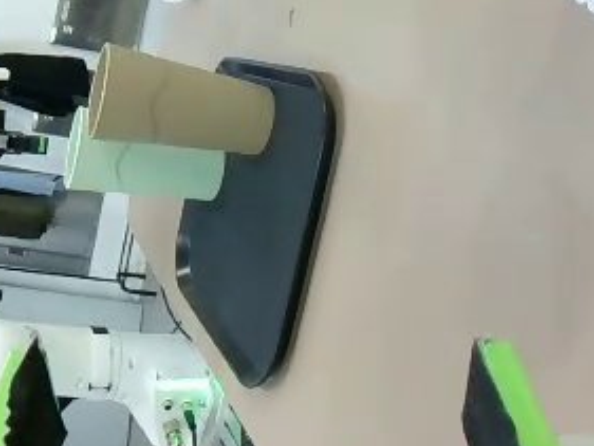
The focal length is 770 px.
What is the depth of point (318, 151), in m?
0.567
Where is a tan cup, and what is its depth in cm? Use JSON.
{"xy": [149, 98], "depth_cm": 64.0}
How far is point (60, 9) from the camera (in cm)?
433.1
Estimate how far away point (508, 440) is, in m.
0.109
